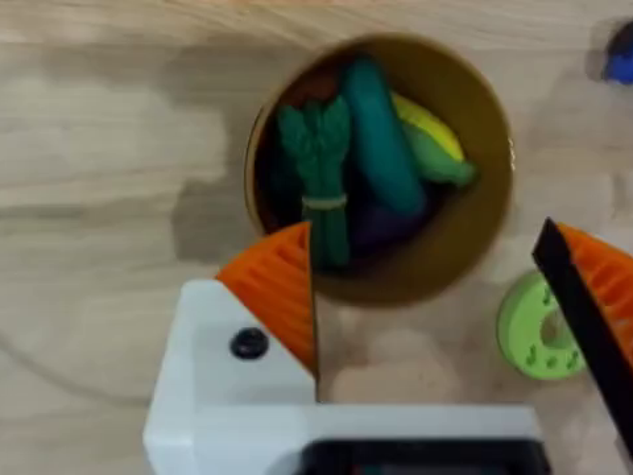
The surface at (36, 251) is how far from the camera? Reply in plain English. About 26.8 cm from the camera.
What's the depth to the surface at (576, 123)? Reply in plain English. The surface at (576, 123) sits about 37.9 cm away.
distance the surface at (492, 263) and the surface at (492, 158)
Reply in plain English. 13.8 cm
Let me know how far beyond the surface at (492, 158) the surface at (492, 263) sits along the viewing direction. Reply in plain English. Just about 11.6 cm.
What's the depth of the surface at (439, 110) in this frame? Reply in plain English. It's 26.5 cm away.
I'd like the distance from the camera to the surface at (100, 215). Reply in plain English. 27.4 cm from the camera.
